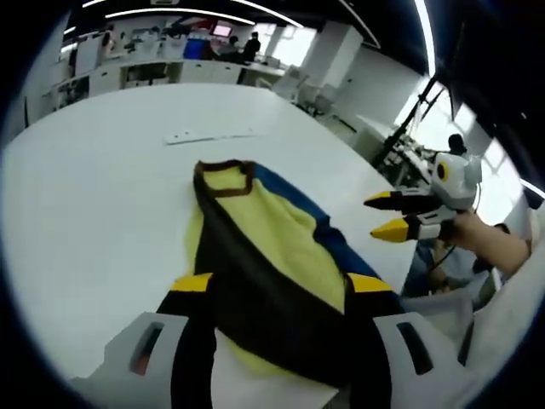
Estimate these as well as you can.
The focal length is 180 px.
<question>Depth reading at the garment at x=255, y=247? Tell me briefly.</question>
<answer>Somewhere near 259 mm.</answer>
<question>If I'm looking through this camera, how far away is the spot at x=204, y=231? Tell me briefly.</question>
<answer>Depth: 224 mm.</answer>
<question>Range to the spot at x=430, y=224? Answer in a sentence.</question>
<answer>It's 165 mm away.</answer>
